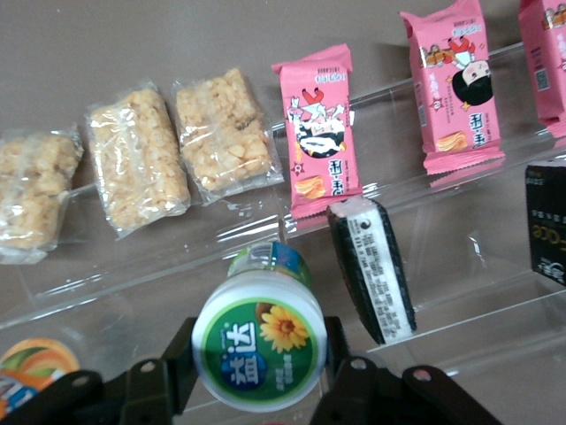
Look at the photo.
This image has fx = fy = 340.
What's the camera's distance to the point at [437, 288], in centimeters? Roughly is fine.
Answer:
About 33 cm.
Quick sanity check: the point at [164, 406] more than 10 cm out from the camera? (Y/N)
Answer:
N.
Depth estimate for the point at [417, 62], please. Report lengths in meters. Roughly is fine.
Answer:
About 0.25 m.
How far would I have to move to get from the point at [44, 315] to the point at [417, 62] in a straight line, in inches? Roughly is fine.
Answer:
About 16 in.
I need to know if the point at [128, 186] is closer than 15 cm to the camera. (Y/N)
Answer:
N.
